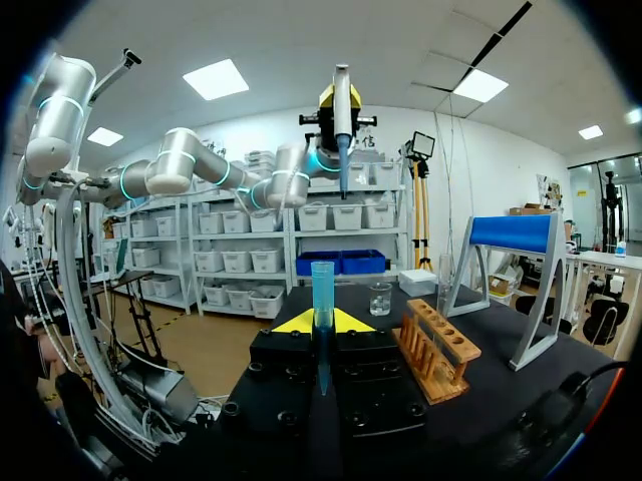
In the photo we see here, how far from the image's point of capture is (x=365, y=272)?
1948 mm

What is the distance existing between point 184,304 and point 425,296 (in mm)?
2622

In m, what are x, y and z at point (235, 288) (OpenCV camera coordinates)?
(-1.023, 0.618, 2.202)

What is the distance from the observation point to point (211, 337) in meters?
1.620

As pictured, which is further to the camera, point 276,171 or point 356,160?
point 356,160

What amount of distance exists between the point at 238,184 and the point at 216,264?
1.668 m

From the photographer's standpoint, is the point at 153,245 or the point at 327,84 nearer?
the point at 327,84

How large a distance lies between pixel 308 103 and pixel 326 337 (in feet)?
9.649

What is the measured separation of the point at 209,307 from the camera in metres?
2.102

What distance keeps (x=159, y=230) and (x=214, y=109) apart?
5.757 ft

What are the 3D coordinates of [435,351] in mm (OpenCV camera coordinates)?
(163, 173, 246)

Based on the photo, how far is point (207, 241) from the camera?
250.4 centimetres

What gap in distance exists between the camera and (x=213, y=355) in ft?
4.406

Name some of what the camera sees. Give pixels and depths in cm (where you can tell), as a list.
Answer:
- pipette (343, 120): 25.9 cm
- rack (438, 346)

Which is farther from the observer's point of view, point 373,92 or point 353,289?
point 373,92

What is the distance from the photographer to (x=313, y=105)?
2491 millimetres

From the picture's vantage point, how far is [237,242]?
8.161ft

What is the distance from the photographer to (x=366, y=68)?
5.574ft
